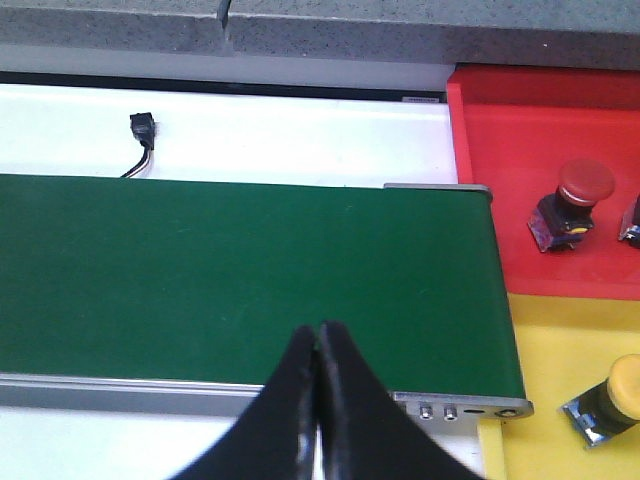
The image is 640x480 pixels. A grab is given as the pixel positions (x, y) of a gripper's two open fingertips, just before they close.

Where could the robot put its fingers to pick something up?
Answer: [[533, 184], [610, 224]]

